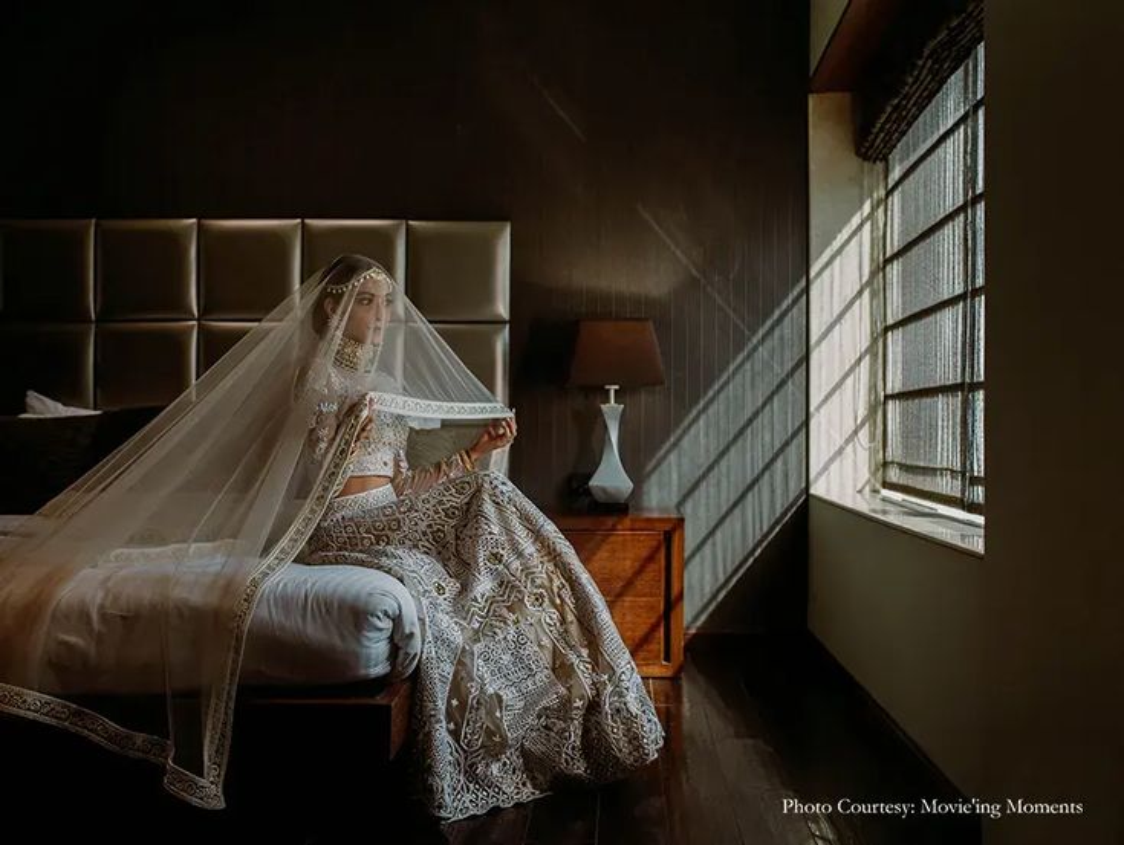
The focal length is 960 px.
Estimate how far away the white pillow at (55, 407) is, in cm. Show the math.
Edge pixels: (24, 400), (99, 414)
True span ≈ 30.5 cm
Apparent span = √((99 − 24)² + (414 − 400)²) = 76 px
Depth = focal length × true span ÷ apparent span = 960 × 30.5 ÷ 76 = 385.3 cm
